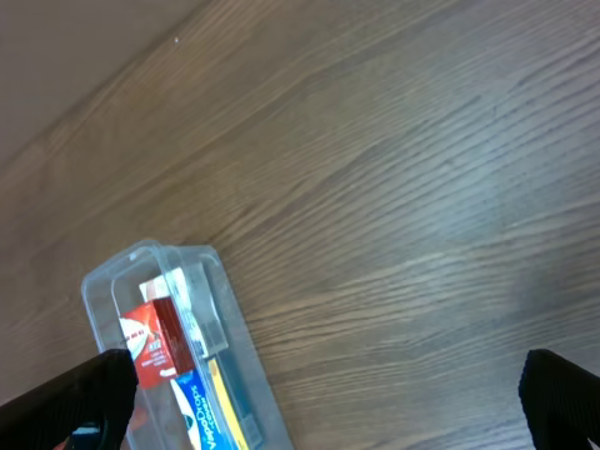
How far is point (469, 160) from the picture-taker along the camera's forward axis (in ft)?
1.19

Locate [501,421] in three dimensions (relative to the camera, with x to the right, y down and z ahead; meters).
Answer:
(0.183, 0.179, 0.356)

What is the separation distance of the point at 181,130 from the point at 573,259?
45.4 cm

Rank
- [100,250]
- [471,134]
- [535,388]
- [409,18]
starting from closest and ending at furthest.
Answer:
1. [535,388]
2. [471,134]
3. [409,18]
4. [100,250]

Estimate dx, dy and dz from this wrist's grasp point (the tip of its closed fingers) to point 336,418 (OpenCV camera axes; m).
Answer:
(0.035, 0.174, 0.340)

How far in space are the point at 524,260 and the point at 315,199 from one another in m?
0.21

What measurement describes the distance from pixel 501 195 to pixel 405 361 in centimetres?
18.4

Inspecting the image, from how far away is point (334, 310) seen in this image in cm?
43.2

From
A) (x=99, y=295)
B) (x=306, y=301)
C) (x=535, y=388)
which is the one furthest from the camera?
(x=99, y=295)

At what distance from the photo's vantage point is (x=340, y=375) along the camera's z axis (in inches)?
16.97

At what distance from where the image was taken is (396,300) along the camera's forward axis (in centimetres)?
39.9

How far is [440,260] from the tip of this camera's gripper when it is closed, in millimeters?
311

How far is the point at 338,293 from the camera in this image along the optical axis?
1.409 ft

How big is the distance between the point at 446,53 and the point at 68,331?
0.66 m

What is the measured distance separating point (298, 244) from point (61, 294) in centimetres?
43.2

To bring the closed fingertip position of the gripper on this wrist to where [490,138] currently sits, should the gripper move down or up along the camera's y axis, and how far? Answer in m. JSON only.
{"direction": "up", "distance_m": 0.112}

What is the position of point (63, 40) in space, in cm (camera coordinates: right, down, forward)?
(-32.8, -25.6, 57.7)

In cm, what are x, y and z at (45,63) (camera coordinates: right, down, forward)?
(-36.5, -23.3, 59.9)

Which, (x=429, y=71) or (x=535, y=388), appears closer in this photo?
(x=535, y=388)

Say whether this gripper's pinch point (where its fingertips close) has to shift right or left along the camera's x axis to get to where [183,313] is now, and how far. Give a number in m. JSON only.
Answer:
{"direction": "left", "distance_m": 0.130}

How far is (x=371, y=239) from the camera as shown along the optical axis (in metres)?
0.41

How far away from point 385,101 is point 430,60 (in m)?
0.06

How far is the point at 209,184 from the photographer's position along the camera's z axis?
0.51 m

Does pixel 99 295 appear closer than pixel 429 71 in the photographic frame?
No

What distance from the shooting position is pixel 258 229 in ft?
1.56

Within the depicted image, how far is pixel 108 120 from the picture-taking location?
591 mm
